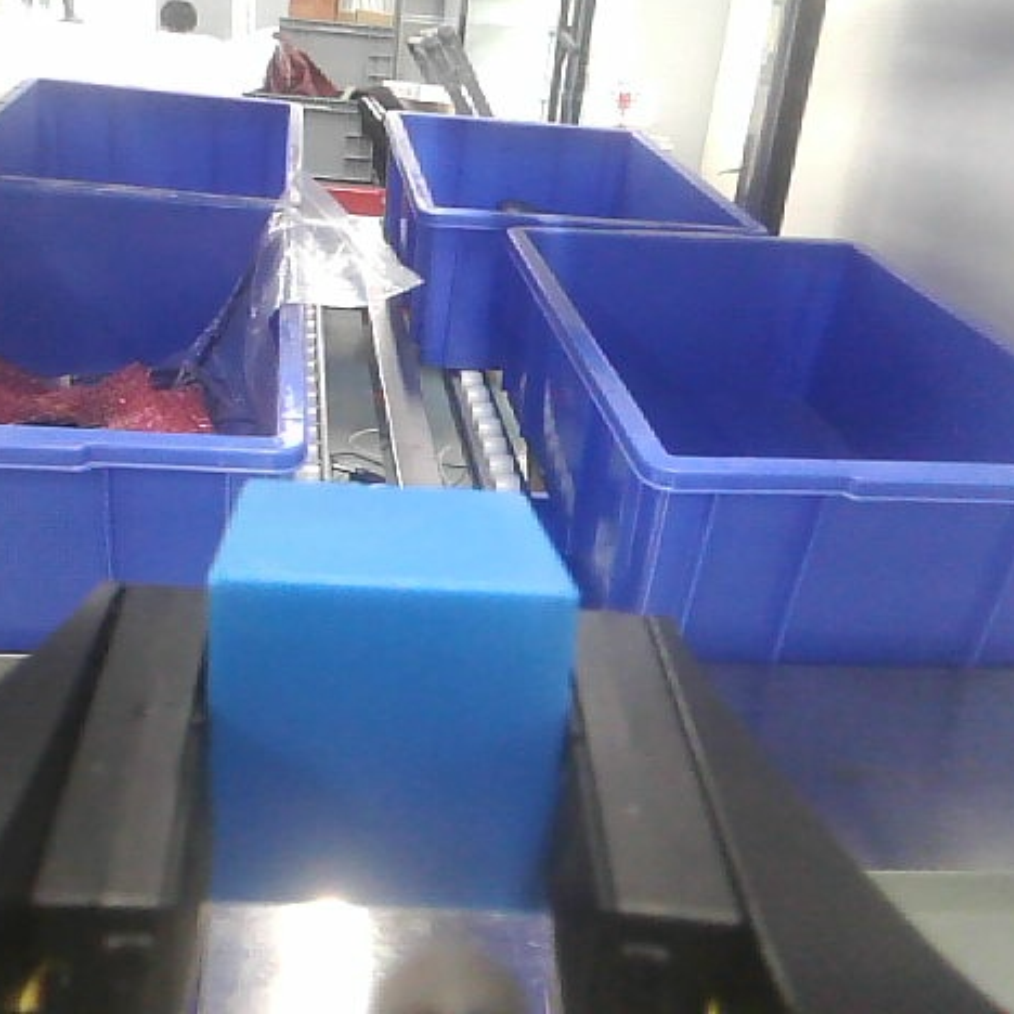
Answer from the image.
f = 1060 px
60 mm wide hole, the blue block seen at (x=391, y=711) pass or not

Yes

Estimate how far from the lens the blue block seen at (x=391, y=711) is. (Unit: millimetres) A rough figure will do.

Around 97 mm.

